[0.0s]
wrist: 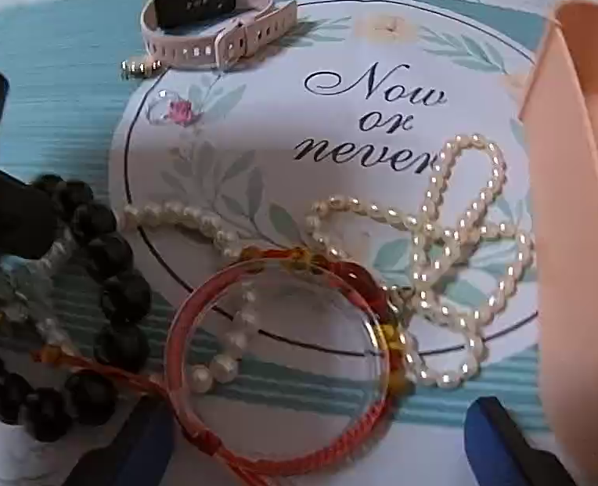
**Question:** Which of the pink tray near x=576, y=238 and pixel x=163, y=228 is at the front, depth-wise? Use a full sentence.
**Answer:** The pink tray near x=576, y=238 and pixel x=163, y=228 differ in depth, and the closer of them is the pink tray near x=576, y=238.

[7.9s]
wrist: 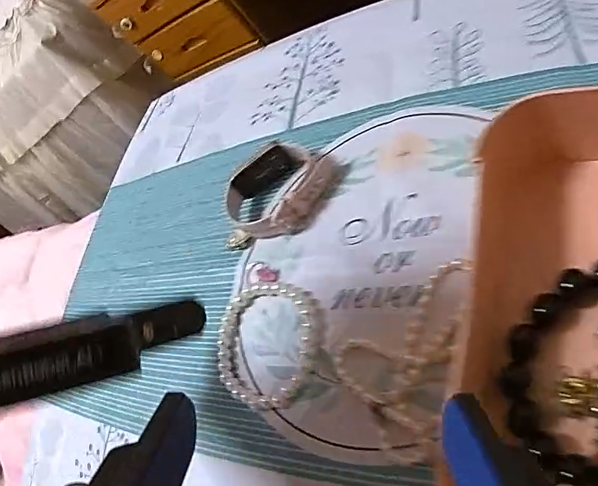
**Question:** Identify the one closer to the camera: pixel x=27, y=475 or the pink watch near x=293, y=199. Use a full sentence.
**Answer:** Of pixel x=27, y=475 and the pink watch near x=293, y=199, nearest the camera position is the pink watch near x=293, y=199.

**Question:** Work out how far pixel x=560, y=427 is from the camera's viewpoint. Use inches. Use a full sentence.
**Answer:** Pixel x=560, y=427 is at a depth of 6.0in.

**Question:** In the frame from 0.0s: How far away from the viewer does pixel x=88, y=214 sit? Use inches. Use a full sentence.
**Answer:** The z-distance from the camera to pixel x=88, y=214 is 5.5in.

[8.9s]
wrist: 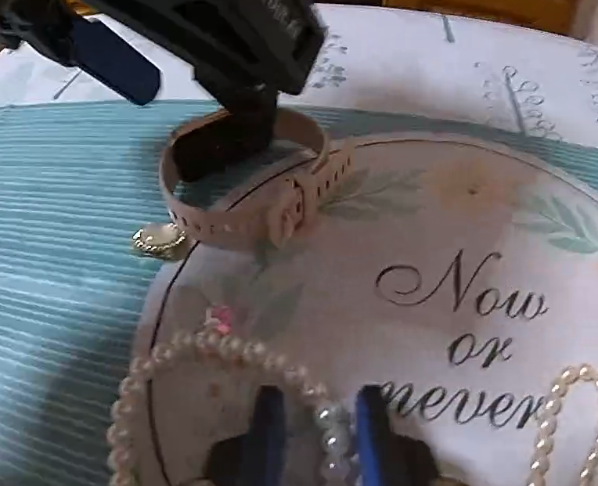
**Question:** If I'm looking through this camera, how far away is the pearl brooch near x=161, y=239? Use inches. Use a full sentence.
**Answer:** As far as I can tell, the pearl brooch near x=161, y=239 is 6.6in from the camera.

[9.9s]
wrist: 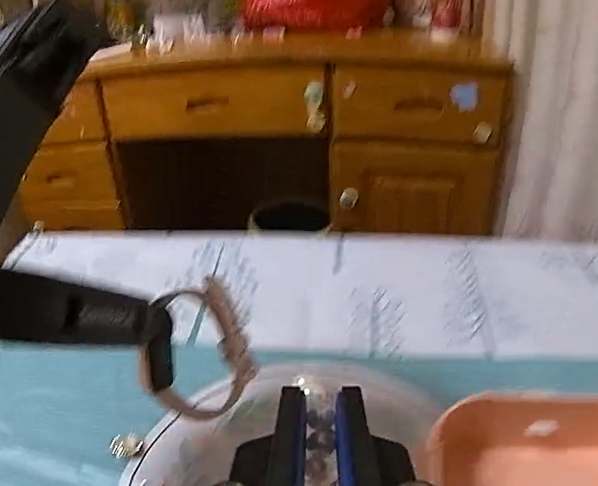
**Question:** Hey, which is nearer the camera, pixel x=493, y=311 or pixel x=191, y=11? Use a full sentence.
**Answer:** Out of pixel x=493, y=311 and pixel x=191, y=11, closest to the camera is pixel x=493, y=311.

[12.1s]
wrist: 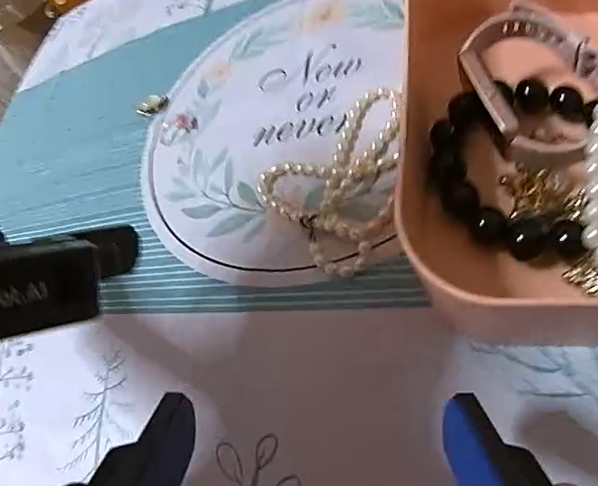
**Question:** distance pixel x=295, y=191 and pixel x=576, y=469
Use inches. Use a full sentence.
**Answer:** Measured in 3D, the distance from pixel x=295, y=191 to pixel x=576, y=469 is 6.4in.

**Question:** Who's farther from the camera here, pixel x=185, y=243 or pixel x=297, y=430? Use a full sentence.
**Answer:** Of pixel x=185, y=243 and pixel x=297, y=430, the camera is farther from pixel x=185, y=243.

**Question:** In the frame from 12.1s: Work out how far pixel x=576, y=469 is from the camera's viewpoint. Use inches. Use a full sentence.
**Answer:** Relative to the camera, pixel x=576, y=469 sits at a depth of 4.9in.

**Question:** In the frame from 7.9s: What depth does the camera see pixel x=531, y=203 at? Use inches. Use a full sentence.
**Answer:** Seen from the camera, pixel x=531, y=203 lies at a depth of 7.9in.

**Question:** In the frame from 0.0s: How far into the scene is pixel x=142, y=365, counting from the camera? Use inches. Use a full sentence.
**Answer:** Looking through the camera, pixel x=142, y=365 is about 4.8in away.

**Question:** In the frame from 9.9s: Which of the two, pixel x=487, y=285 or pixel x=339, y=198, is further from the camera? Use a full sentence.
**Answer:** Out of pixel x=487, y=285 and pixel x=339, y=198, the one further from the camera is pixel x=339, y=198.

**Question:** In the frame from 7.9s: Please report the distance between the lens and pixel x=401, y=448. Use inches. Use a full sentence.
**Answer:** From where the picture was taken, pixel x=401, y=448 is about 7.4in away.

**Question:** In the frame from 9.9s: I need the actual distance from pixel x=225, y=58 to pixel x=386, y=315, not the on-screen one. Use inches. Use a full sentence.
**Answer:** The distance from pixel x=225, y=58 to pixel x=386, y=315 is 27.8in.

